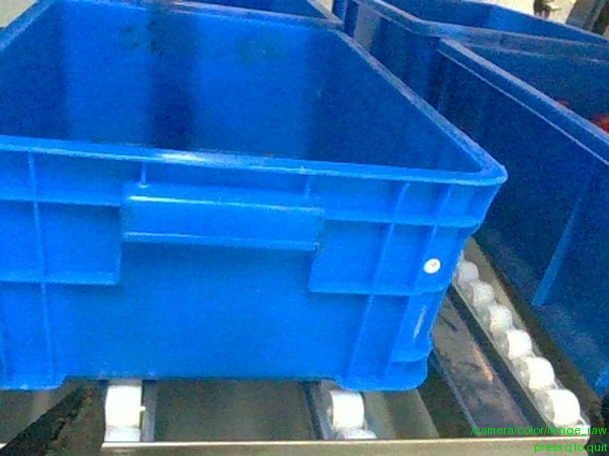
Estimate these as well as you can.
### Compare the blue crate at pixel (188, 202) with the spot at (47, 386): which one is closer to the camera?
Should be the blue crate at pixel (188, 202).

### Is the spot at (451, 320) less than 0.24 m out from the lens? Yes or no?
no

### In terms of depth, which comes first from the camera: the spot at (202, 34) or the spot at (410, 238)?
Closer: the spot at (410, 238)

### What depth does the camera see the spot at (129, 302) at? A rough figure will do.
It's roughly 0.33 m from the lens.

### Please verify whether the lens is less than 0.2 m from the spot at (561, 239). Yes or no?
no

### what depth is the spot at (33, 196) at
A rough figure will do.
0.28 m from the camera.

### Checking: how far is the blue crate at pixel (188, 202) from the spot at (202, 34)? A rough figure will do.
I'd say 0.43 m.

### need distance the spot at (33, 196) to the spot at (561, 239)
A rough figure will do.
About 0.41 m.

